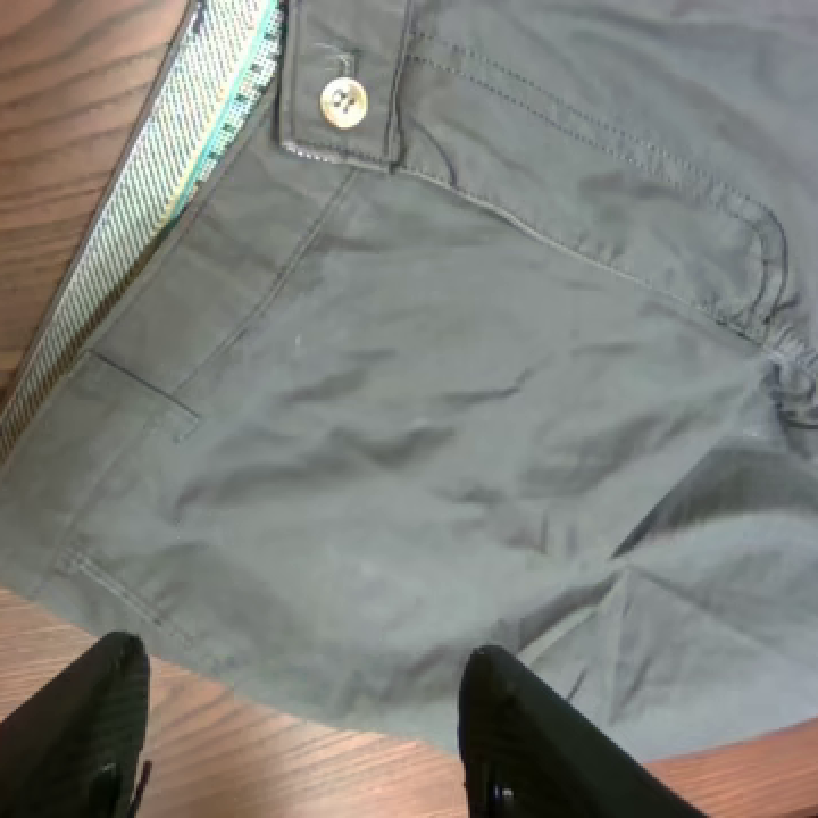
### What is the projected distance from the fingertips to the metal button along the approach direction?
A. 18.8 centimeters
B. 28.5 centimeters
A

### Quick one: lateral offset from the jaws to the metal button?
1.2 centimeters to the right.

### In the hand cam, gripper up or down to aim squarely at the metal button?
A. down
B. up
B

